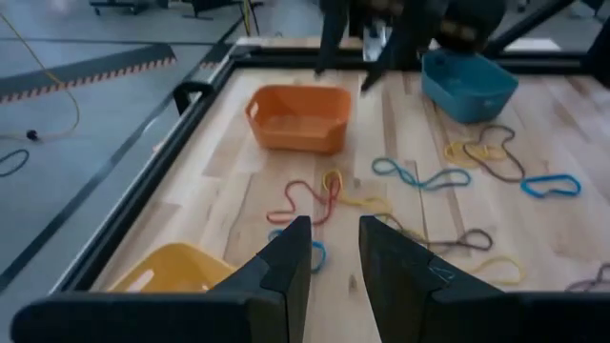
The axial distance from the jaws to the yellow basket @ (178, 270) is 15.8 cm.
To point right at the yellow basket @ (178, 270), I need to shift 13.9 cm to the left and 13.9 cm down.
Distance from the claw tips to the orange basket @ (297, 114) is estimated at 43.7 cm.
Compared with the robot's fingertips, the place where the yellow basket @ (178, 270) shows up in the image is lower.
